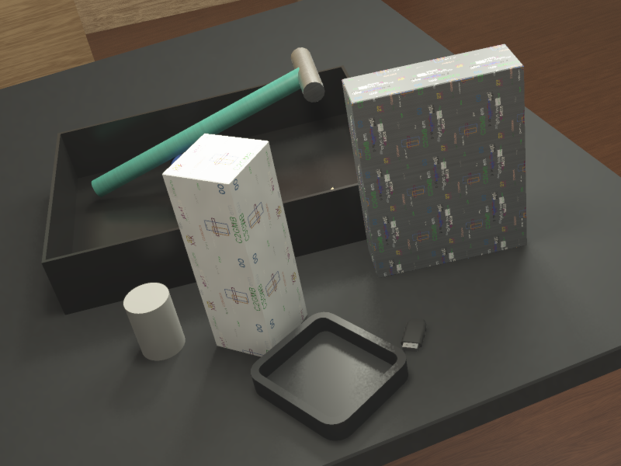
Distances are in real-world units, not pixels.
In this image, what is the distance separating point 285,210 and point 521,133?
0.26m

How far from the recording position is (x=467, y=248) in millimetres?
893

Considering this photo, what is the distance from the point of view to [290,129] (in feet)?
3.90

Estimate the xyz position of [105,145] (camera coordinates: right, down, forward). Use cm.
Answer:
(-28.2, -12.0, 115.6)

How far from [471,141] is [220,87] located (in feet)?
2.04

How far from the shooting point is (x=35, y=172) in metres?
1.22

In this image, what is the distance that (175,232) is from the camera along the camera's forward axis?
90.4cm

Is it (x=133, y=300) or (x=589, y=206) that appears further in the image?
(x=589, y=206)

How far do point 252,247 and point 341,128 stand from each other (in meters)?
0.45

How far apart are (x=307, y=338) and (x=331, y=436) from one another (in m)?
0.13

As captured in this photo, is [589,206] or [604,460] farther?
[604,460]

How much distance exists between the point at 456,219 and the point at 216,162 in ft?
0.90

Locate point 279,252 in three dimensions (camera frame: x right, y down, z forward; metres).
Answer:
(-0.029, 0.018, 0.798)

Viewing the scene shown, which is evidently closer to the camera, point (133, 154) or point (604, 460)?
point (133, 154)

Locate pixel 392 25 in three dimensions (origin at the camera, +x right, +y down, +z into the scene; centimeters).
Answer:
(13.9, -35.3, 142.7)

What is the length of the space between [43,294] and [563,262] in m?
0.58

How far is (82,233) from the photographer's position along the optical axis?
1061mm

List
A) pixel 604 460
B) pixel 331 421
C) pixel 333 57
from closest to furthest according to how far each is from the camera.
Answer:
pixel 331 421, pixel 333 57, pixel 604 460

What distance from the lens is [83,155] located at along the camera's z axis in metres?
1.16

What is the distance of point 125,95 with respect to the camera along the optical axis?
1.38m

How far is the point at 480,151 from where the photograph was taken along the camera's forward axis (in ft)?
2.71

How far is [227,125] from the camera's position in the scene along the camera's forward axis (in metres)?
1.07

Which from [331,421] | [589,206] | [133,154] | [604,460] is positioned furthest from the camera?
[604,460]
